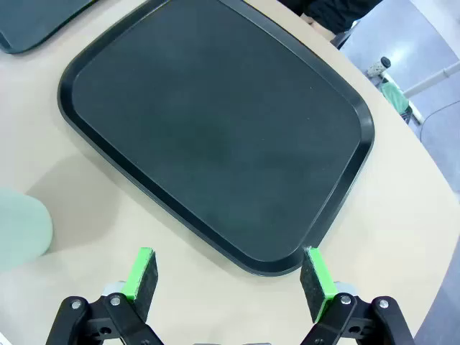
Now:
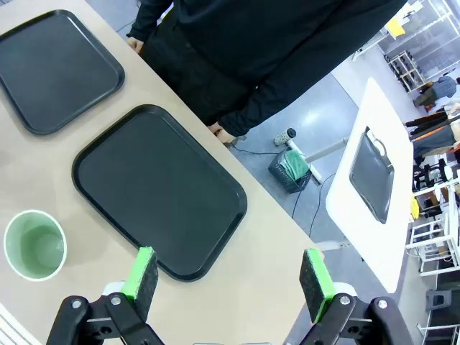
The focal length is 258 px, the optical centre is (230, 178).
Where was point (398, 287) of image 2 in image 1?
out of view
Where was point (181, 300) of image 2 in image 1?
[262, 306]
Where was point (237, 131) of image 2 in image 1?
[337, 23]
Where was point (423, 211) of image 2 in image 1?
out of view
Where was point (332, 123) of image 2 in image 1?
[424, 56]
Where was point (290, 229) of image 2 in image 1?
[430, 173]
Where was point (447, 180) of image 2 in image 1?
out of view
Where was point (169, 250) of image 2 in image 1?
[241, 215]
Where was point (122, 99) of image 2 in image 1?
out of view
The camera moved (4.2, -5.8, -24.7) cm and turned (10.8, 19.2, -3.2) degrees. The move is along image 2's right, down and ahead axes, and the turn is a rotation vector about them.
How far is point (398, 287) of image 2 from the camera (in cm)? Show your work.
Same point in image 1: out of view, so can't triangulate
Depth ≈ 264.8 cm
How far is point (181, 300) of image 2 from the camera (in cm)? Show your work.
Same point in image 1: (262, 306)
Lens distortion: too large to triangulate
Depth ≈ 46.6 cm
